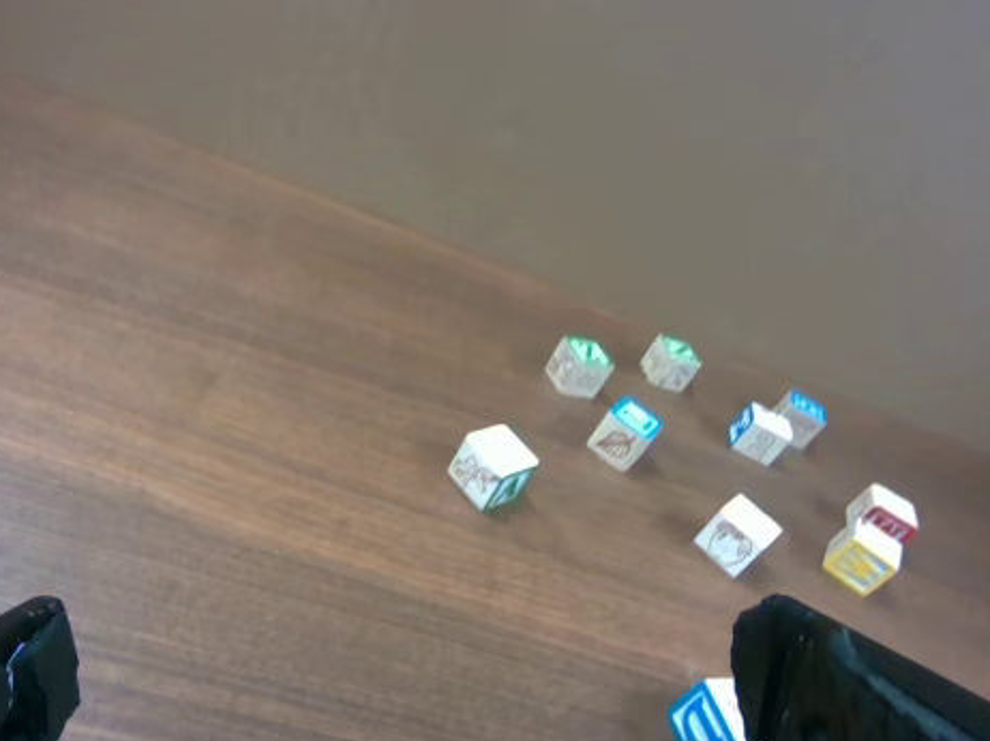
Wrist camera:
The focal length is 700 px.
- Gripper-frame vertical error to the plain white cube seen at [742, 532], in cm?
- The gripper should go 17.3 centimetres down.
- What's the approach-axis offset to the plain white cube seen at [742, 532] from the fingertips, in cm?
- About 24.5 centimetres along the axis.
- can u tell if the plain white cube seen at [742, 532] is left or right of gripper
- Confirmed: right.
